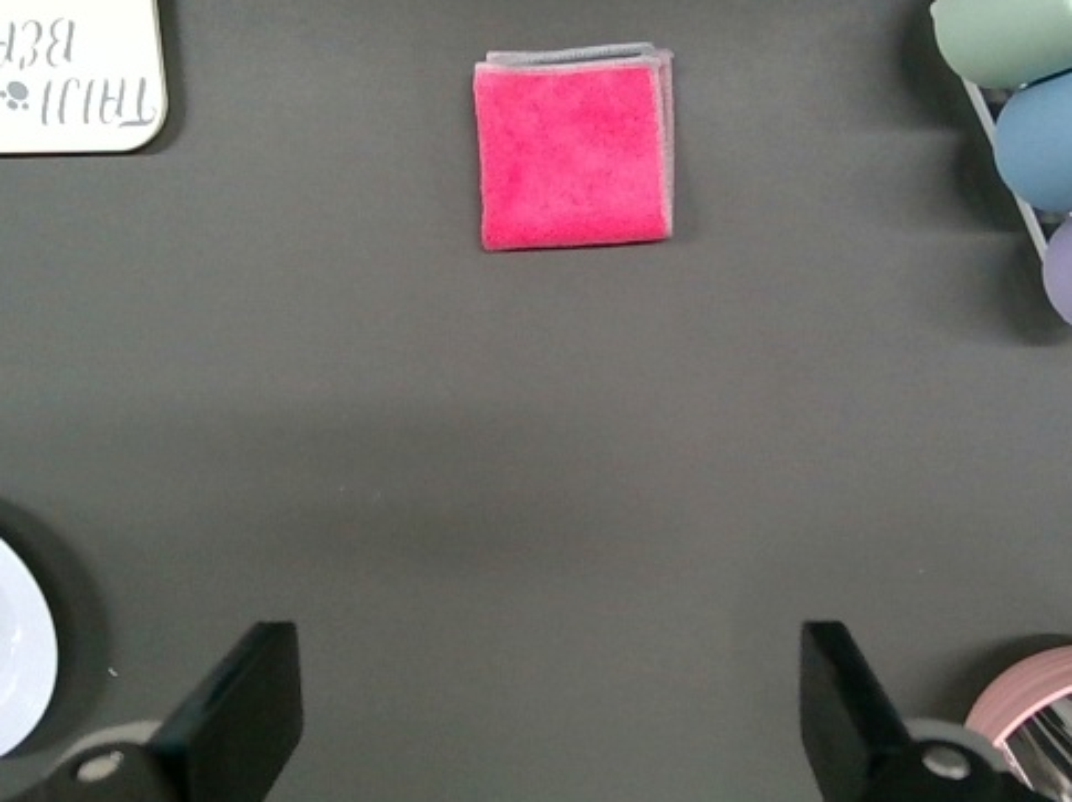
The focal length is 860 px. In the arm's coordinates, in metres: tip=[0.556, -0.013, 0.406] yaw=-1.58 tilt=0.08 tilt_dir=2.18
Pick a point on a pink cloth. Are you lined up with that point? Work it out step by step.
Pink cloth: at (575, 124)
Going straight down, the gripper lands at: (609, 338)
Error right in the image ≈ -0.017 m
Error up in the image ≈ 0.137 m
Image right, in the arm's axes = (cos(yaw), sin(yaw)) = (cos(-1.58), sin(-1.58)) = (-0.009, -1.000)
Image up, in the arm's axes = (-sin(yaw), cos(yaw)) = (1.000, -0.009)
Move = error right × image right + error up × image up = -0.017 × (-0.009, -1.000) + 0.137 × (1.000, -0.009) = (0.137, 0.016) m
Target = tip + move = (0.556, -0.013) + (0.137, 0.016) = (0.693, 0.003) m
Length of the move = √(0.137² + 0.016²) = 0.138 m
Lined up (within 0.02 m)? 0.138 ≥ 0.02, so no
